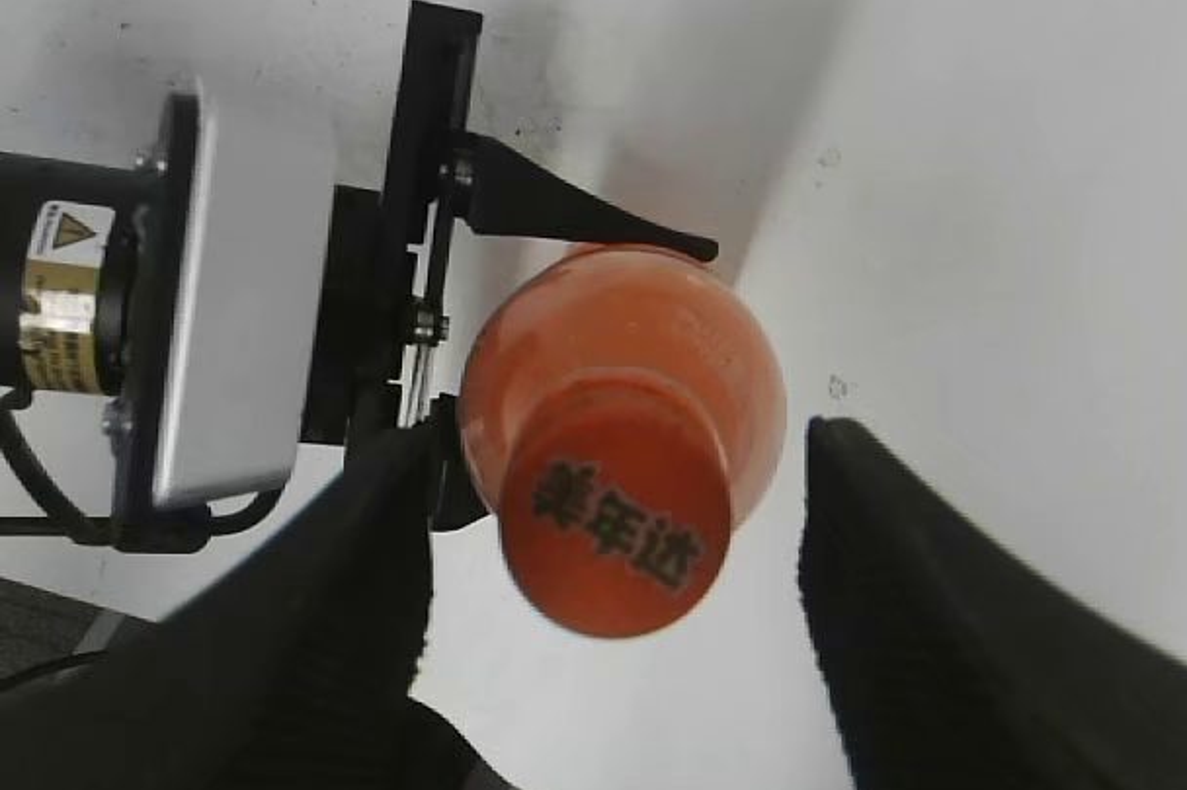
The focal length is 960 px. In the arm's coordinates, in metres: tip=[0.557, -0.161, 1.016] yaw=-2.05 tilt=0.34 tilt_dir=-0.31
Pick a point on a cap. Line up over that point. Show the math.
Cap: at (615, 521)
Going straight down, the gripper lands at: (620, 501)
Offset right in the picture ≈ 0.000 m
Offset up in the picture ≈ 0.001 m
Picture right, in the arm's axes = (cos(yaw), sin(yaw)) = (cos(-2.05), sin(-2.05)) = (-0.461, -0.887)
Picture up, in the arm's axes = (-sin(yaw), cos(yaw)) = (0.887, -0.461)
Move = offset right · picture right + offset up · picture up = 0.000 · (-0.461, -0.887) + 0.001 · (0.887, -0.461) = (0.001, 0.000) m
Goal = tip + move = (0.557, -0.161) + (0.001, 0.000) = (0.558, -0.161) m
Distance to move = √(0.001² + 0.000²) = 0.001 m
Already lined up (within 0.02 m)? 0.001 < 0.02, so yes
